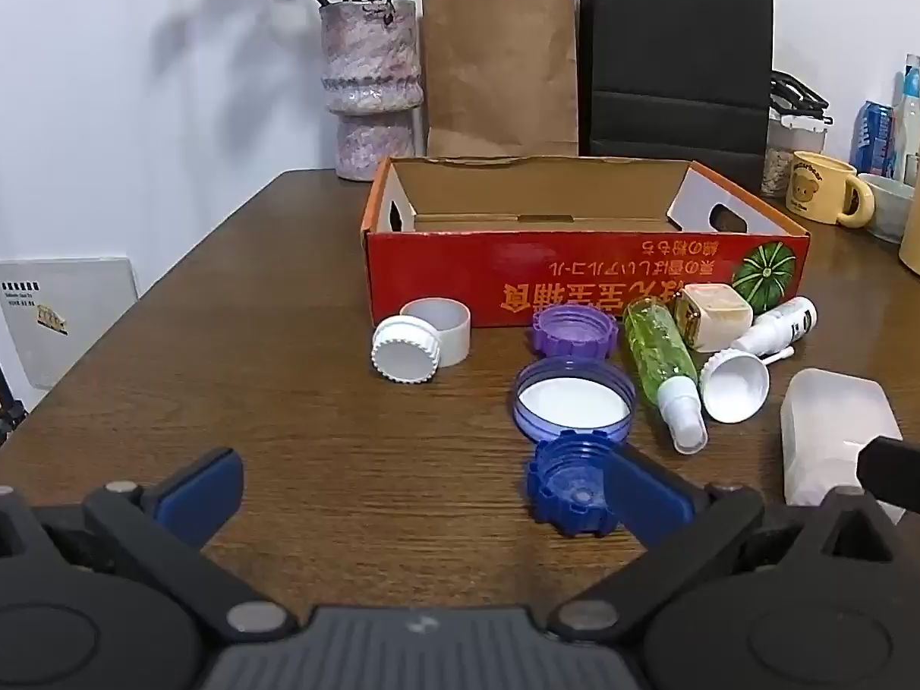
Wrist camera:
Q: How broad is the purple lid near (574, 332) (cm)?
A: 5.4cm
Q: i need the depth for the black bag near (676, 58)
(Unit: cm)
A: 63.0cm
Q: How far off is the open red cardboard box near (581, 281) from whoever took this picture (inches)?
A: 14.7in
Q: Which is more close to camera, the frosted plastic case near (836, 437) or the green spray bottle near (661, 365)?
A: the frosted plastic case
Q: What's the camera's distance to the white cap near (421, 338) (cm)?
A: 31.8cm
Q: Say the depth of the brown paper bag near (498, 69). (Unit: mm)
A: 709mm
